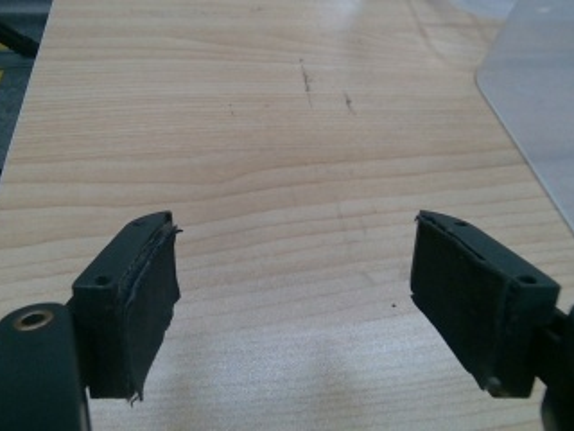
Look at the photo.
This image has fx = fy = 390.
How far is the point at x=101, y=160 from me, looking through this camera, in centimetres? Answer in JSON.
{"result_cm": 17.5}
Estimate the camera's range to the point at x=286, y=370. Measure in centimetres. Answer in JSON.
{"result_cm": 13.6}
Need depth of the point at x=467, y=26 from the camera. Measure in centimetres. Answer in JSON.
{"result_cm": 27.7}
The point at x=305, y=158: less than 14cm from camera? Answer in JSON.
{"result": false}
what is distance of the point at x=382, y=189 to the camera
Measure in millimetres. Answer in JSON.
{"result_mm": 187}
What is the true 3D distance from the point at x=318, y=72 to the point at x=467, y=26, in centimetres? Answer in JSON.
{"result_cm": 12.5}
